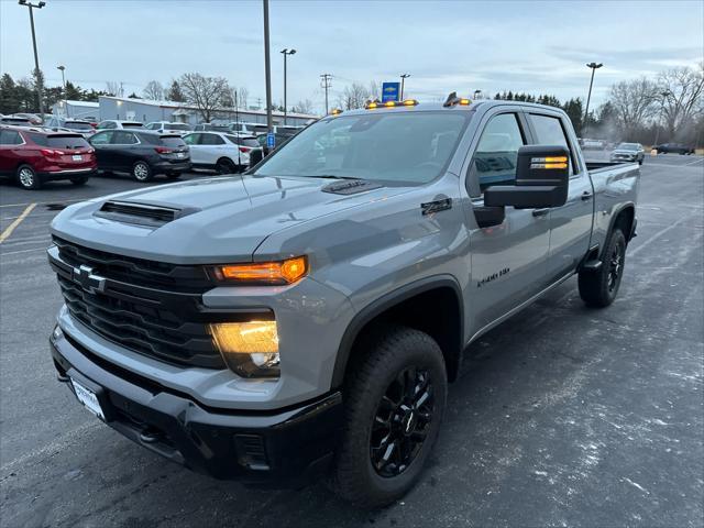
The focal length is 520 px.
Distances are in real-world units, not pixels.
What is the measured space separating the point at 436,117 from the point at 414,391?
171 cm

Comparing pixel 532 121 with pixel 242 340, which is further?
pixel 532 121

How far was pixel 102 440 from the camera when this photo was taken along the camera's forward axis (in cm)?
300

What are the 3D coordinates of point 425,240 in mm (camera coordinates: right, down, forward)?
(337, -109, 2383)

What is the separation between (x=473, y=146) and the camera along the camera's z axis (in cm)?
292

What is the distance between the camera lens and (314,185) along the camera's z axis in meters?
2.72

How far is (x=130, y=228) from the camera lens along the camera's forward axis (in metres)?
2.08

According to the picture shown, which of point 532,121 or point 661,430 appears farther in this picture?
point 532,121

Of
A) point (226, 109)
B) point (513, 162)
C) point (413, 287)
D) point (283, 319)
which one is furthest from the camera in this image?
point (226, 109)

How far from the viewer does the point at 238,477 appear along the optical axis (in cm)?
190

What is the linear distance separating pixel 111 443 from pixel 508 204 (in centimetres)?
257

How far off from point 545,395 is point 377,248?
2092mm

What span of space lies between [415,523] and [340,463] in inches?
22.6

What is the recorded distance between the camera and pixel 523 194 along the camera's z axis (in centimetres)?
248

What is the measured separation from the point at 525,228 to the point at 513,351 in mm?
1389

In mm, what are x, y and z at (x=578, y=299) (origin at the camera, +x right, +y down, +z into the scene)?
(2450, 387, 5605)

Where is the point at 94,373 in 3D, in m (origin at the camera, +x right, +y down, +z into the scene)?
(-1.11, 0.47, 2.22)

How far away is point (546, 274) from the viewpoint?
375 centimetres

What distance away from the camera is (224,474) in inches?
74.5

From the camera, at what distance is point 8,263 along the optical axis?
269 inches

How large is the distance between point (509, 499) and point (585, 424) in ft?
3.18

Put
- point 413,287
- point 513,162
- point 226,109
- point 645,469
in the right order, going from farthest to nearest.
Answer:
1. point 226,109
2. point 513,162
3. point 645,469
4. point 413,287

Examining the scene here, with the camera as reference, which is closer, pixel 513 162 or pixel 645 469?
pixel 645 469
